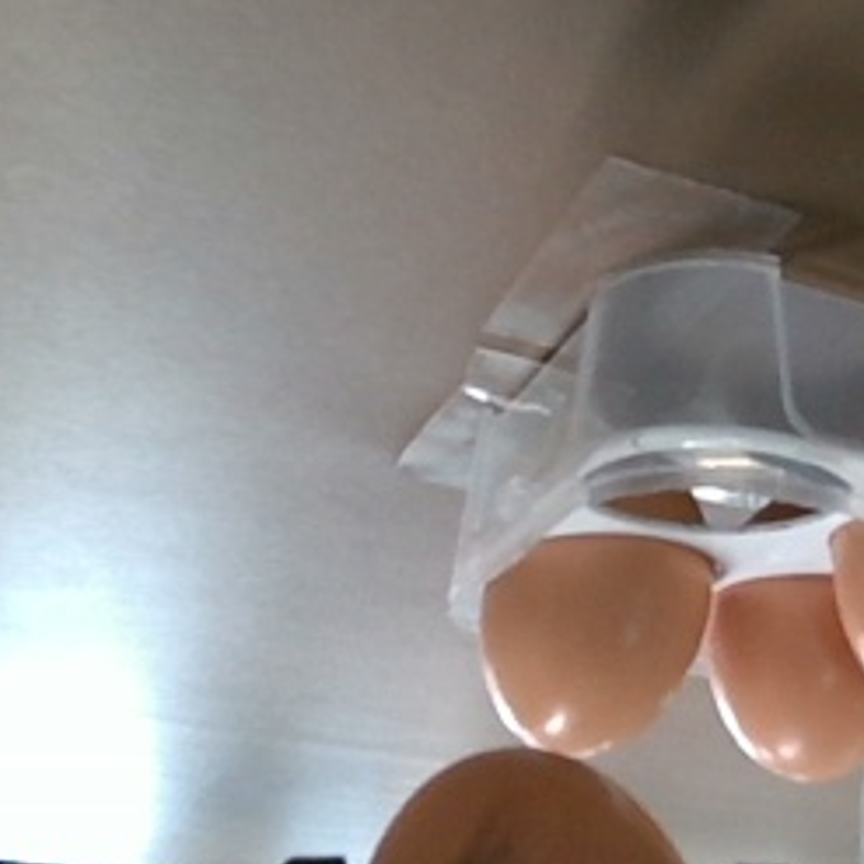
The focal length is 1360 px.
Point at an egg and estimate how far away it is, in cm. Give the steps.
Location: (802, 708)
Opposite edges: (745, 581), (836, 774)
Apparent size = √((836 − 745)² + (774 − 581)²) = 213 px
Actual size ≈ 4.1 cm
Distance from the camera = focal length × actual size / apparent size = 1360 × 4.1 / 213 = 26.2 cm
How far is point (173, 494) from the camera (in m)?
0.32
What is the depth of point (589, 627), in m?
0.23
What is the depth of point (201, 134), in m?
0.19
